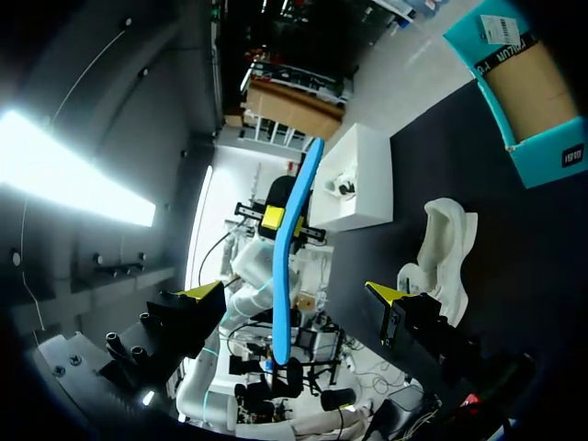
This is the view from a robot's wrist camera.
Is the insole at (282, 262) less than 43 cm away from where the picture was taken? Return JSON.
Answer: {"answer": true}
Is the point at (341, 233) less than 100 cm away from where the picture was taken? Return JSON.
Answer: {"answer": true}
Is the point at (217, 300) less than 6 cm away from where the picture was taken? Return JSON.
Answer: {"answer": false}
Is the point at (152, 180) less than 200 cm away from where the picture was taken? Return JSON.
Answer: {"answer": false}
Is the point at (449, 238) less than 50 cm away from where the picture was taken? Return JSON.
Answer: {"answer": true}
